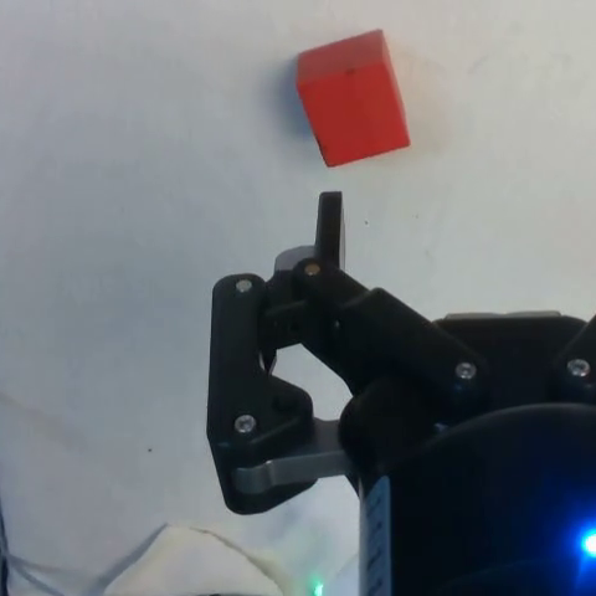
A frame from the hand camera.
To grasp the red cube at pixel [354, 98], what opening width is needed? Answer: 5.1 cm
